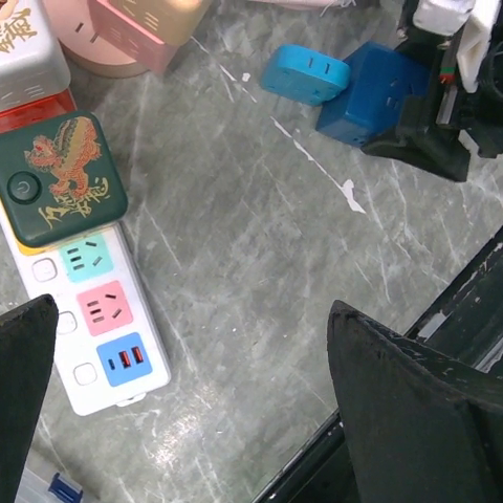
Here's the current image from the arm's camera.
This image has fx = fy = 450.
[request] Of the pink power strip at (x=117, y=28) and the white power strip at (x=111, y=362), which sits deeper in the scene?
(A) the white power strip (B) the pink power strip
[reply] A
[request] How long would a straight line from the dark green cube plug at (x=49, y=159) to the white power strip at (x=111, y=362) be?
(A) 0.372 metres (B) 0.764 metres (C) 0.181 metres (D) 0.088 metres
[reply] C
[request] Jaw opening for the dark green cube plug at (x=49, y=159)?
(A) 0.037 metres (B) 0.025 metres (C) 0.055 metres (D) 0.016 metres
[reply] C
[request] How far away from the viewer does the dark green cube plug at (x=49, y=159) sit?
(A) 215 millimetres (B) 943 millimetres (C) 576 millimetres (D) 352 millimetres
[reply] A
